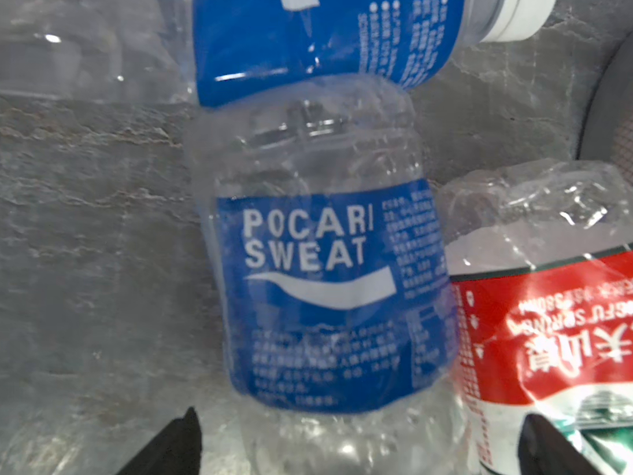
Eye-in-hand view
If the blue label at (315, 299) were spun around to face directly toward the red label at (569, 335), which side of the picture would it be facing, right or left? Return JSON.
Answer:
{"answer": "right"}
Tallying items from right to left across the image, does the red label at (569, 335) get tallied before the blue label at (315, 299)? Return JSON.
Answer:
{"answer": "yes"}
